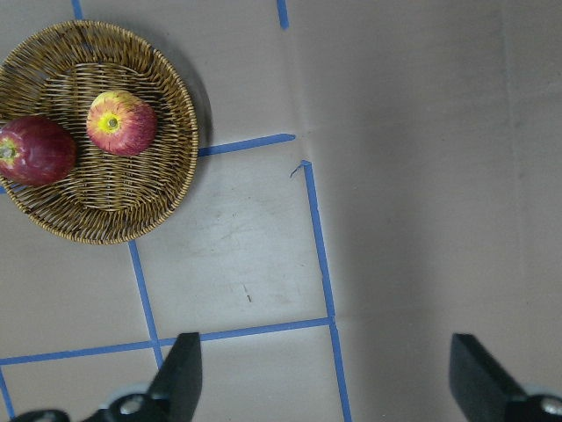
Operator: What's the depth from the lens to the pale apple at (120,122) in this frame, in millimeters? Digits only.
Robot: 430
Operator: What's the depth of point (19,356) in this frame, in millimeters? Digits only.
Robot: 569
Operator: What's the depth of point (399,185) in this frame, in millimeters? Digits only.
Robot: 489
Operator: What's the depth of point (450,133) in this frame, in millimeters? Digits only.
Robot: 474
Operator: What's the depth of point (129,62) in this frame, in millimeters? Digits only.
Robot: 477
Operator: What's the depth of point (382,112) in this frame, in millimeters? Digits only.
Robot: 475
